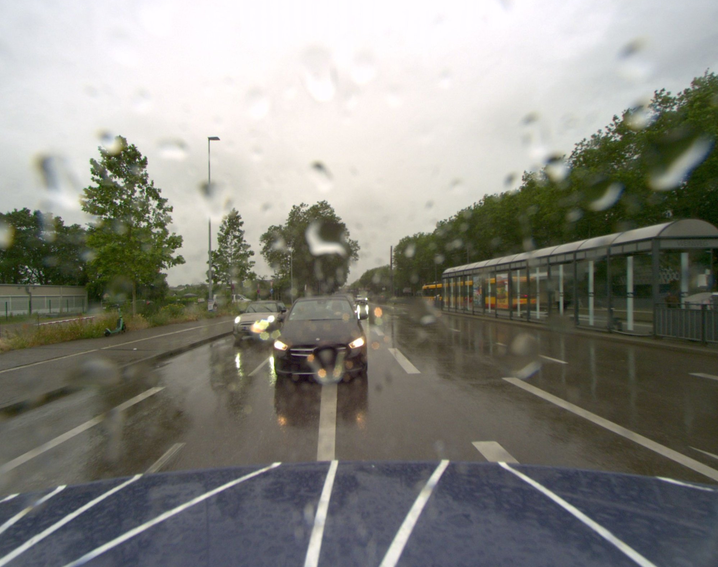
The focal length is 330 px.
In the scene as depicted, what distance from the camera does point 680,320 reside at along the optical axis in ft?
27.6

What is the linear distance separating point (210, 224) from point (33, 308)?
124ft

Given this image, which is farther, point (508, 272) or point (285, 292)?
point (285, 292)

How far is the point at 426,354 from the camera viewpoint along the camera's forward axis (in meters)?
8.81

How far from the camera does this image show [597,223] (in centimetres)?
4118

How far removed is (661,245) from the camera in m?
9.10

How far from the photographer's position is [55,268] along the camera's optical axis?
162 ft

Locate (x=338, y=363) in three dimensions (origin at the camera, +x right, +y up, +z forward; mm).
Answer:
(-379, -1420, 5700)

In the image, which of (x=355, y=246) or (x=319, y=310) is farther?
(x=355, y=246)

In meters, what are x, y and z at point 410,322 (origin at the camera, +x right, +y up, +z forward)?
(2.70, -2.17, 17.83)

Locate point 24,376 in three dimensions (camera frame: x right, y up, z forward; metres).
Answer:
(-6.89, -1.90, 6.14)

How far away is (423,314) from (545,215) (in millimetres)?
20382

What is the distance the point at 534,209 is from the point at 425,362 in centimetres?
3541

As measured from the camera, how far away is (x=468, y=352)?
29.5 ft

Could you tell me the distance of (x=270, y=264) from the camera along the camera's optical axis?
56844 mm

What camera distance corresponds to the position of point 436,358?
8233 millimetres

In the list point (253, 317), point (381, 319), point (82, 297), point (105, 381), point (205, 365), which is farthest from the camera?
point (82, 297)

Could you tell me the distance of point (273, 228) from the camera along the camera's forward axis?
5469cm

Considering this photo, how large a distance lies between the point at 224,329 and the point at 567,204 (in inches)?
1289

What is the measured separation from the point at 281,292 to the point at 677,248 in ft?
169

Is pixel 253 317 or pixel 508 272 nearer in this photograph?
pixel 253 317

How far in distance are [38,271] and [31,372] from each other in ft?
251

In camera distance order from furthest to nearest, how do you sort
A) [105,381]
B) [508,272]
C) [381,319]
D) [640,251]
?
1. [381,319]
2. [508,272]
3. [640,251]
4. [105,381]
